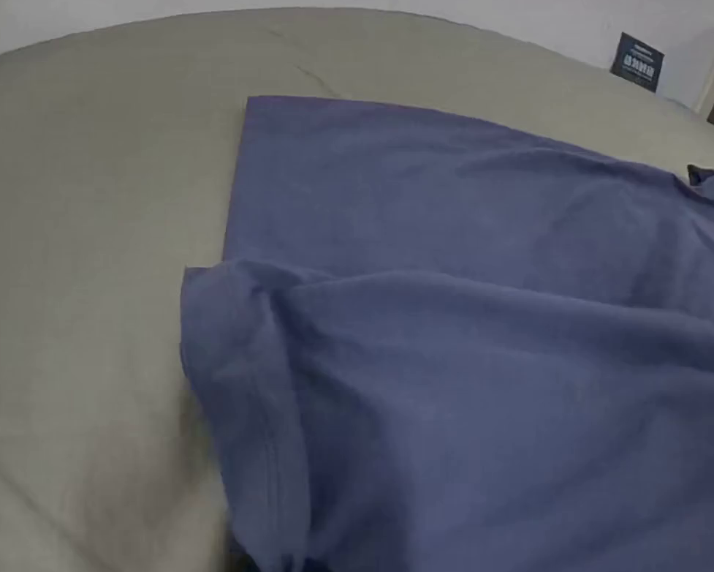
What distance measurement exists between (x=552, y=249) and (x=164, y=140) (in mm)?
249

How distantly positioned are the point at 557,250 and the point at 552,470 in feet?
0.404

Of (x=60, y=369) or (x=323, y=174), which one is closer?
(x=60, y=369)

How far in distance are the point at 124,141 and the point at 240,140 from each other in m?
0.087

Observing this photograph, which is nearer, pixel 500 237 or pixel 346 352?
pixel 346 352

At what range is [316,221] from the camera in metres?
0.208

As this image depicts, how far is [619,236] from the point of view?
0.243m

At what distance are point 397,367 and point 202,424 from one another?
80 mm

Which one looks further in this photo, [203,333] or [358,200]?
[358,200]

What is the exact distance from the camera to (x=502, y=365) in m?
0.173

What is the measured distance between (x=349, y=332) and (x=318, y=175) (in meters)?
0.106

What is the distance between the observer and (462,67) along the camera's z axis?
467 mm

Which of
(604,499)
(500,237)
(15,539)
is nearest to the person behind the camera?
(15,539)

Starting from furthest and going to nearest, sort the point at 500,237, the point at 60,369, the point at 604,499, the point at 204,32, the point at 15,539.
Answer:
the point at 204,32, the point at 500,237, the point at 604,499, the point at 60,369, the point at 15,539

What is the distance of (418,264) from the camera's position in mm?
199

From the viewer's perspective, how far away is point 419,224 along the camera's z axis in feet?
0.710

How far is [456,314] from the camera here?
0.176 m

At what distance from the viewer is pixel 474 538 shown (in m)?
0.135

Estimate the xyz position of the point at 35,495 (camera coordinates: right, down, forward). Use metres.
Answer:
(-0.111, 0.068, 0.100)

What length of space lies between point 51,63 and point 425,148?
0.583 metres

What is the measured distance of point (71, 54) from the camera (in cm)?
49.1

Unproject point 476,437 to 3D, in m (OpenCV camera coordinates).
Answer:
(0.050, 0.058, 0.155)

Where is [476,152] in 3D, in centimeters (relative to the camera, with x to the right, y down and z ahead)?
(7.9, -9.0, 26.5)
